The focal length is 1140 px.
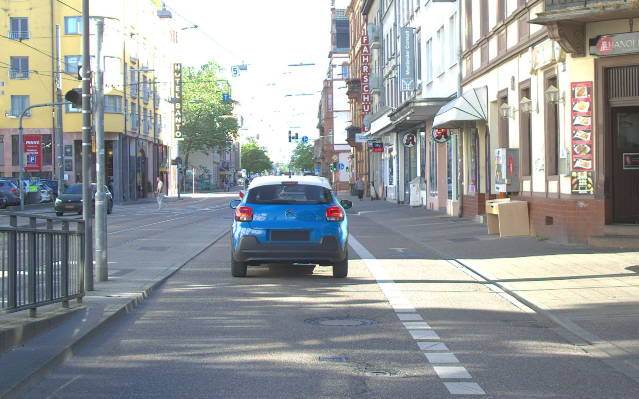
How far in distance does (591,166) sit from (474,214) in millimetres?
13868

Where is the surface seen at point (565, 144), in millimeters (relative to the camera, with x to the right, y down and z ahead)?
(5097, -1041, 23449)

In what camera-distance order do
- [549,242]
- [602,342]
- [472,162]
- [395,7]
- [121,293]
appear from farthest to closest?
1. [395,7]
2. [472,162]
3. [549,242]
4. [121,293]
5. [602,342]

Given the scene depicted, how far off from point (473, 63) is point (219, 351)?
86.4 feet

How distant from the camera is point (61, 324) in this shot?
10.7 m

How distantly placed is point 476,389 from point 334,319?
14.0 feet

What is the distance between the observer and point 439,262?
19.5 meters

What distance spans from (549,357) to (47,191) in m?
58.6

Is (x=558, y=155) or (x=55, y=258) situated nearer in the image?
(x=55, y=258)

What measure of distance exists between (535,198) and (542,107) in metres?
2.23

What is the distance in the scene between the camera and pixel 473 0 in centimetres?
3501

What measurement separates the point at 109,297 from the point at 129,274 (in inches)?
124

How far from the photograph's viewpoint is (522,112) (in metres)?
27.3

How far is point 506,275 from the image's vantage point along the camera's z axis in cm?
1730

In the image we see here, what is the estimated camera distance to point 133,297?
13.8 meters

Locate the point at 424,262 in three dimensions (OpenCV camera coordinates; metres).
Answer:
(1.83, 1.14, 19.48)

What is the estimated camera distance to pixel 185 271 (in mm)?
17811

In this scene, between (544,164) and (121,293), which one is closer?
(121,293)

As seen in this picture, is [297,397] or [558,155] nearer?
[297,397]

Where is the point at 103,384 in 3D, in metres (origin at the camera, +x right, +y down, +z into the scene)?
(-1.58, 1.39, 8.42)

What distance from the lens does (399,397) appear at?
322 inches

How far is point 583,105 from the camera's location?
839 inches

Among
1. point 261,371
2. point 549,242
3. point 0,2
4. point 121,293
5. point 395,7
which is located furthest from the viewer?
point 0,2
